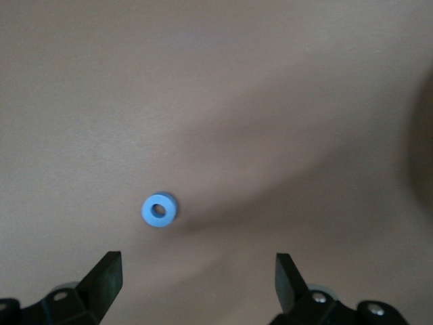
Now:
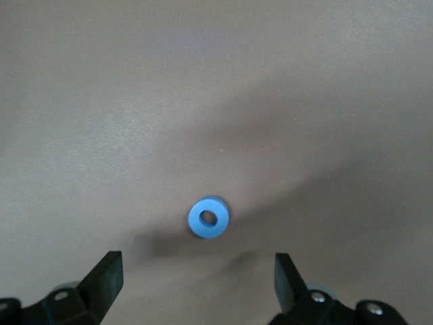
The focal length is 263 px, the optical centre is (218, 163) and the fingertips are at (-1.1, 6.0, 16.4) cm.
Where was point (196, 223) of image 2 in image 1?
[149, 215]
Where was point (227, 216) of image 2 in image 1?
[173, 208]
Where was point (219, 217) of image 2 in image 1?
[167, 209]
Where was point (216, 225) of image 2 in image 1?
[165, 216]
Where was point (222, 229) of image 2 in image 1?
[170, 219]
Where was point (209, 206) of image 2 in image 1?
[159, 200]
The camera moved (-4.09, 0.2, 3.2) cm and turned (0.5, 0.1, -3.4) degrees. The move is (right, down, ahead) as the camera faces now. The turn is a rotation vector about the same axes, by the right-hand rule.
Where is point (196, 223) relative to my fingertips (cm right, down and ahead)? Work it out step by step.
Match in image 1: (149, 215)
Lens distortion: small
Corrected for the turn = (149, 215) rotated by (-0.5, -0.1, 3.4) degrees = (145, 213)
Shift in x = 145 − 196 = -51 px
Pixels from centre = 145 − 218 = -73 px
Depth = (focal length × move right − pixels from centre × move ahead) ÷ shift = (263 × (-4.09) − (-73) × 3.2) ÷ (-51) = (-1075.67 − (-233.6)) ÷ (-51) = -842.07 ÷ (-51) = 16.5 cm
Right of the camera = (x − centre x) × depth ÷ focal length = (196 − 218) × 16.5 ÷ 263 = -1.4 cm
Down from the camera = (y − centre y) × depth ÷ focal length = (223 − 163) × 16.5 ÷ 263 = 3.8 cm
Offset = (right, down, depth) − fingertips = (-1.4, 3.8, 16.5) − (-1.1, 6.0, 16.4) = (-0.3, -2.2, 0.1) cm
Between the fingers? no
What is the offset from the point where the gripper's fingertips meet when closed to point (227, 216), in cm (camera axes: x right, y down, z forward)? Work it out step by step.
Match in image 1: (173, 208)
Lens distortion: small
Corrected for the turn = (173, 208) rotated by (-0.5, -0.1, 3.4) degrees = (170, 208)
Shift in x = 170 − 227 = -57 px
Pixels from centre = 170 − 218 = -48 px
Depth = (focal length × move right − pixels from centre × move ahead) ÷ shift = (263 × (-4.09) − (-48) × 3.2) ÷ (-57) = (-1075.67 − (-153.6)) ÷ (-57) = -922.07 ÷ (-57) = 16.2 cm
Right of the camera = (x − centre x) × depth ÷ focal length = (227 − 218) × 16.2 ÷ 263 = 0.6 cm
Down from the camera = (y − centre y) × depth ÷ focal length = (216 − 163) × 16.2 ÷ 263 = 3.3 cm
Offset = (right, down, depth) − fingertips = (0.6, 3.3, 16.2) − (-1.1, 6.0, 16.4) = (1.7, -2.7, -0.2) cm
Between the fingers? no
